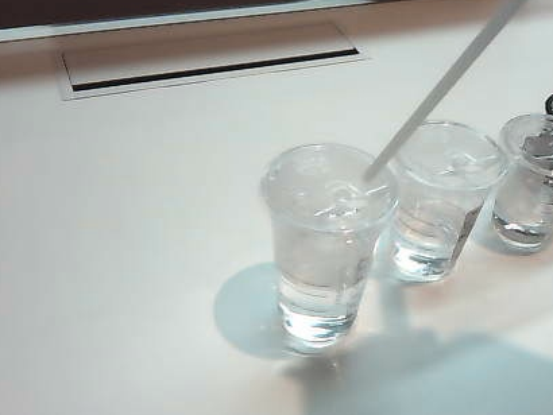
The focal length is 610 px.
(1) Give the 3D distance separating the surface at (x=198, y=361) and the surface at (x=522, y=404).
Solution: 25.6 centimetres.
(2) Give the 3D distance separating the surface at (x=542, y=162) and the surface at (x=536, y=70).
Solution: 39.9 centimetres.
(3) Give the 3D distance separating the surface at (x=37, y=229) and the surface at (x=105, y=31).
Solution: 38.1 centimetres.
